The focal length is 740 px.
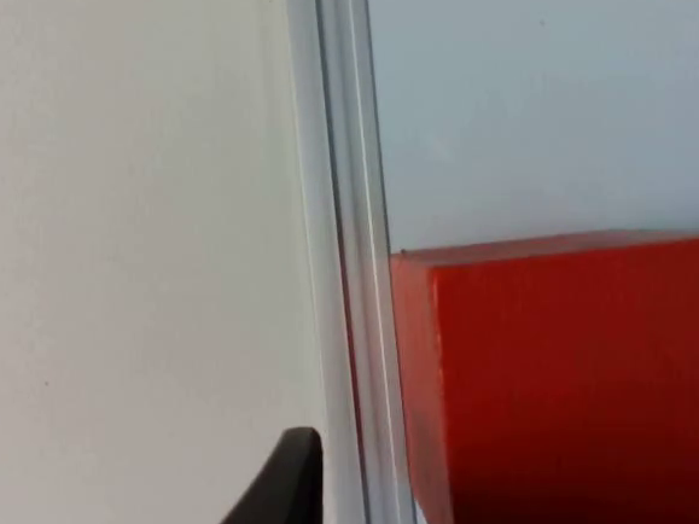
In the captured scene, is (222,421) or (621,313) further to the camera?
(222,421)

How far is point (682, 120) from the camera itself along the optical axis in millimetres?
176

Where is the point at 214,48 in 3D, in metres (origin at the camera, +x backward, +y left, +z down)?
(-0.168, 0.030, -0.048)

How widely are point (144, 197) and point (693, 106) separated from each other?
12.9cm

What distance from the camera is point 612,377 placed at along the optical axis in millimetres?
117

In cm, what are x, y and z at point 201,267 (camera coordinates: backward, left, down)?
(-16.8, 3.4, 0.1)

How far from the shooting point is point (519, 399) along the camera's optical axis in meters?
0.12

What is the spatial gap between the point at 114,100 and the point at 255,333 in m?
0.06

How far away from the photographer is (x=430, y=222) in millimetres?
170

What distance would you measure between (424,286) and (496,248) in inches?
1.42

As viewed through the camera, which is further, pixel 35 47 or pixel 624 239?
pixel 35 47

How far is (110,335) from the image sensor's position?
16.7cm

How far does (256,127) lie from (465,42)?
2.02 inches

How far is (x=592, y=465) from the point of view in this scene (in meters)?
0.12

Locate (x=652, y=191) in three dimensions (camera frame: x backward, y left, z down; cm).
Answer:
(-17.5, -7.2, -1.7)

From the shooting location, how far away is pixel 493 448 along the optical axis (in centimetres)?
11.5

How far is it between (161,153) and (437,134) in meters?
0.06

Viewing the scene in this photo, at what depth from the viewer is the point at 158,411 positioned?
6.63 inches

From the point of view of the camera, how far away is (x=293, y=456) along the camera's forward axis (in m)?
0.10

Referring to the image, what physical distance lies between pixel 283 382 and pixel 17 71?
0.09 meters

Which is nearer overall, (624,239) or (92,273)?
(624,239)
